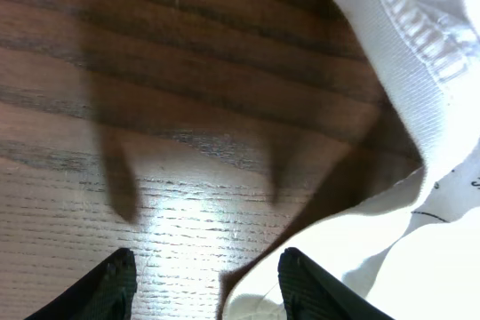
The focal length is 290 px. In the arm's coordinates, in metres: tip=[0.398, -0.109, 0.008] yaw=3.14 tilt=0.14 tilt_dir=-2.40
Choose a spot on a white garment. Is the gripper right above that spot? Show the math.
White garment: at (414, 268)
Where the gripper would land: (201, 231)
Error right in the picture ≈ 0.094 m
Error up in the picture ≈ -0.023 m
Picture right, in the arm's axes = (cos(yaw), sin(yaw)) = (cos(3.14), sin(3.14)) = (-1.000, 0.002)
Picture up, in the arm's axes = (-sin(yaw), cos(yaw)) = (-0.002, -1.000)
Move = error right × picture right + error up × picture up = 0.094 × (-1.000, 0.002) + (-0.023) × (-0.002, -1.000) = (-0.094, 0.023) m
New position = tip + move = (0.398, -0.109) + (-0.094, 0.023) = (0.304, -0.086) m
Distance to move = √((-0.094)² + 0.023²) = 0.097 m
Lined up (within 0.02 m)? 0.097 ≥ 0.02, so no
